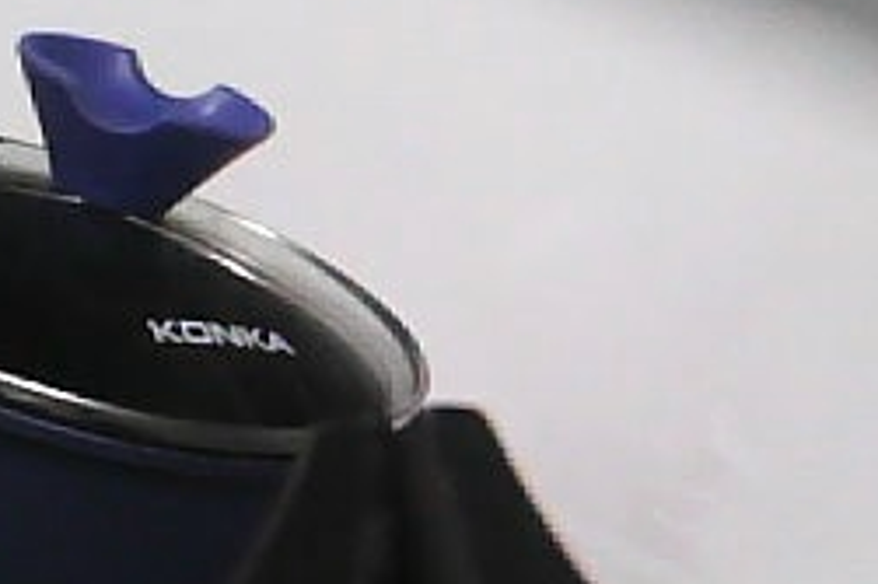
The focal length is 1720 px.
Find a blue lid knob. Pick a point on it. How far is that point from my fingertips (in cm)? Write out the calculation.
Where the fingertips would meet: at (435, 544), depth ≈ 11.7 cm
Blue lid knob: at (134, 148), depth ≈ 38.5 cm
Ahead = object depth - fingertip depth = 38.5 - 11.7 = 26.8 cm
Right of the fingertips ≈ -6.0 cm
Down from the fingertips ≈ -1.5 cm
Total distance = sqrt(ahead^2 + right^2 + down^2) = sqrt(26.8^2 + (-6.0)^2 + (-1.5)^2) = 27.5 cm
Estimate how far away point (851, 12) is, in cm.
58.4
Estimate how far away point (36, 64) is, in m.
0.395
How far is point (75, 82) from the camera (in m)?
0.392
